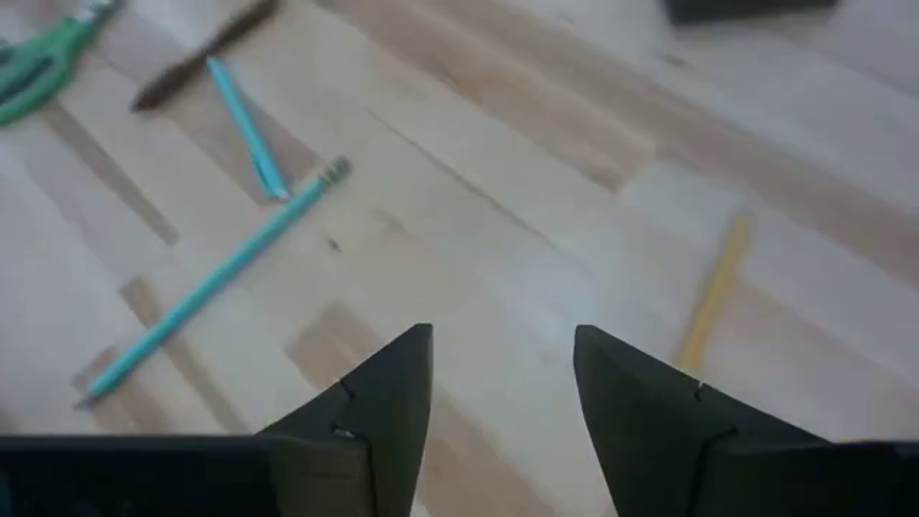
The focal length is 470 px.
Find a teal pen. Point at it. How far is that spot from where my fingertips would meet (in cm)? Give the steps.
Where the fingertips would meet: at (506, 341), depth ≈ 10.9 cm
Teal pen: at (336, 171), depth ≈ 27.6 cm
Forward = object depth - fingertip depth = 27.6 - 10.9 = 16.7 cm
Right of the fingertips ≈ -8.4 cm
Down from the fingertips ≈ -7.2 cm
Distance = √(forward² + right² + down²) = √(16.7² + (-8.4)² + (-7.2)²) = 20.0 cm
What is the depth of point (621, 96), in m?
0.28
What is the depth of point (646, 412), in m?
0.07
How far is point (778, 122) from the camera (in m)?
0.26
